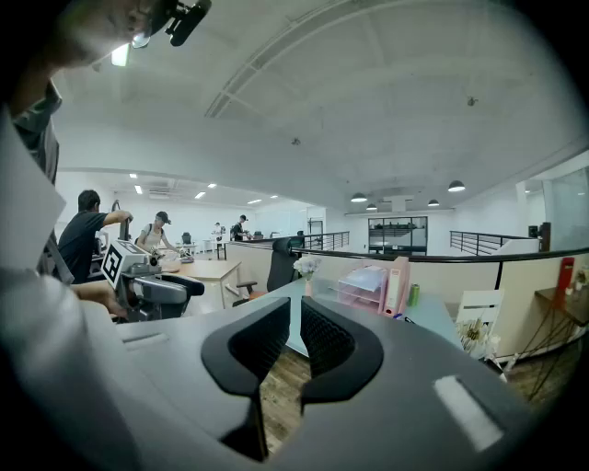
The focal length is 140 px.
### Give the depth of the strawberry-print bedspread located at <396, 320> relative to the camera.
I can't spot any strawberry-print bedspread.

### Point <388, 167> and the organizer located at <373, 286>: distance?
Approx. 5.19 m

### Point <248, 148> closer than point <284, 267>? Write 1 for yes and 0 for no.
0

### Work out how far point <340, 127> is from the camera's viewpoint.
Approx. 2.67 m

